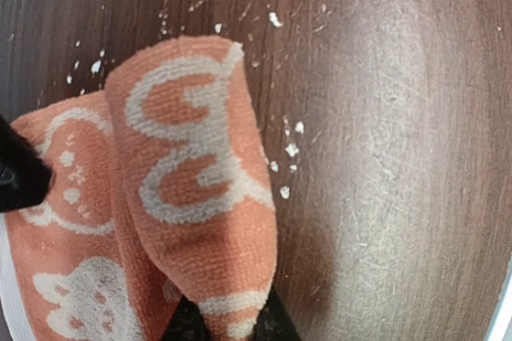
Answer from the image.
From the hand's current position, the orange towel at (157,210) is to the left.
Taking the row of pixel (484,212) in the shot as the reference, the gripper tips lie below it.
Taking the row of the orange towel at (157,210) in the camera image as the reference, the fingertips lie below it.
